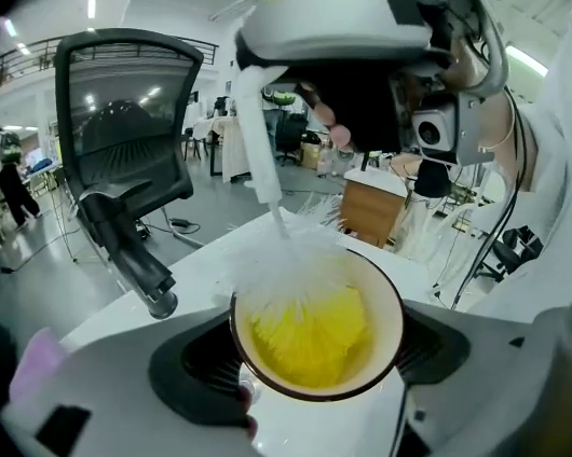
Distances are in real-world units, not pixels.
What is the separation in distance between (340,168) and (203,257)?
9.097 ft

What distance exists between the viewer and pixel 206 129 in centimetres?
156.7

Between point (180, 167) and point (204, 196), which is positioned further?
point (204, 196)

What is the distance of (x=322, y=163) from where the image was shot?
2801 mm

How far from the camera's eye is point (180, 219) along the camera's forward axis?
3.708 ft

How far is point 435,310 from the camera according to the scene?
0.177 ft

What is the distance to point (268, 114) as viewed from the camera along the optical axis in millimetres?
1510

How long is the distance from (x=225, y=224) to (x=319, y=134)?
2.85 meters

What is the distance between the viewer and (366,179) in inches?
39.48

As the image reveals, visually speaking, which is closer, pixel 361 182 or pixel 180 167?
pixel 180 167

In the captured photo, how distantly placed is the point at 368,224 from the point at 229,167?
1.53 m

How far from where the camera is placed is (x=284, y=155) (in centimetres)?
323.8

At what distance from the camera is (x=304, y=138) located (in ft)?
9.89

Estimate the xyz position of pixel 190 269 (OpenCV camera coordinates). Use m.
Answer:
(-0.163, 0.070, 0.259)

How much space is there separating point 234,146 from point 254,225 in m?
1.59

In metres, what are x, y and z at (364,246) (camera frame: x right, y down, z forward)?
(0.177, 0.041, 0.340)

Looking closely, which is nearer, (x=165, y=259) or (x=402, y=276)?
(x=402, y=276)
